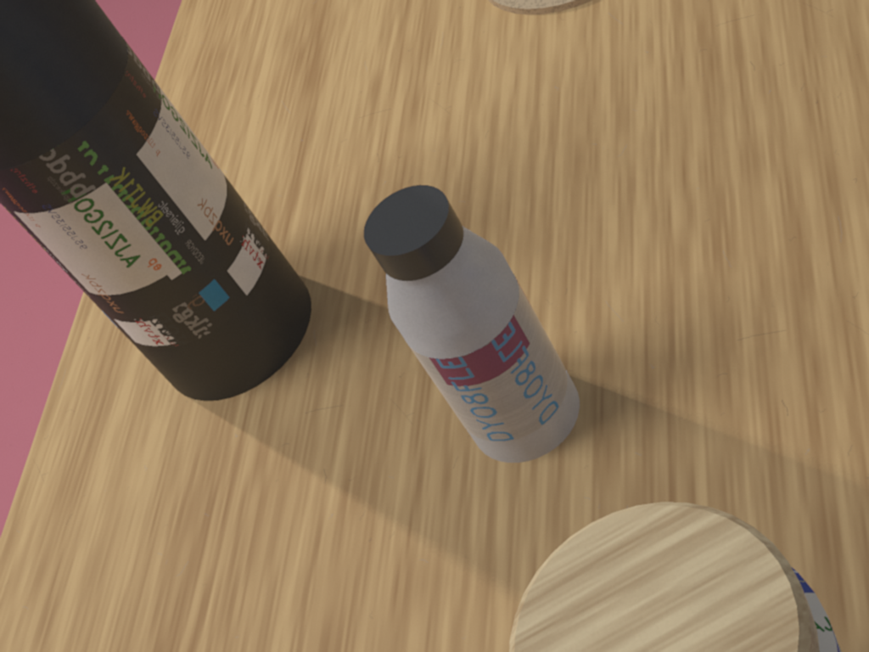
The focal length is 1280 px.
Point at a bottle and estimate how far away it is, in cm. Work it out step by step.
Position in the image: (471, 326)
Edges: (418, 357), (521, 289)
Span in the image = sqrt((521 - 418)**2 + (357 - 289)**2) = 123 px
Physical span ~ 4.2 cm
Depth = focal length * physical span / span in the image = 1280 * 4.2 / 123 = 43.7 cm
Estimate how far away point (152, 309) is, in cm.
51.6
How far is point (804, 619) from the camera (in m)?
0.265
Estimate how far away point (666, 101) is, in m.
0.567
